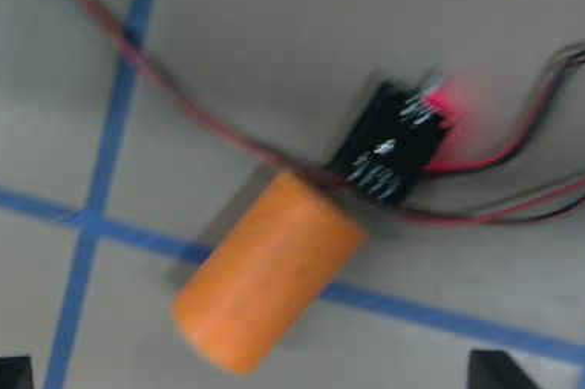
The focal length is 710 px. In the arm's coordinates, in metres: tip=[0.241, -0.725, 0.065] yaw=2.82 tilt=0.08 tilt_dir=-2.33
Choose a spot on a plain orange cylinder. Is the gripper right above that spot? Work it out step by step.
Plain orange cylinder: pixel (293, 241)
Going straight down, the gripper lands at: (209, 226)
Gap right in the picture ≈ 0.030 m
Gap up in the picture ≈ 0.004 m
Picture right, in the arm's axes = (cos(yaw), sin(yaw)) = (cos(2.82), sin(2.82)) = (-0.949, 0.316)
Picture up, in the arm's axes = (-sin(yaw), cos(yaw)) = (-0.316, -0.949)
Move = gap right * picture right + gap up * picture up = 0.030 * (-0.949, 0.316) + 0.004 * (-0.316, -0.949) = (-0.030, 0.006) m
New position = tip + move = (0.241, -0.725) + (-0.030, 0.006) = (0.211, -0.719) m
Length of the move = sqrt((-0.030)^2 + 0.006^2) = 0.031 m
Lined up (within 0.02 m)? 0.031 >= 0.02, so no
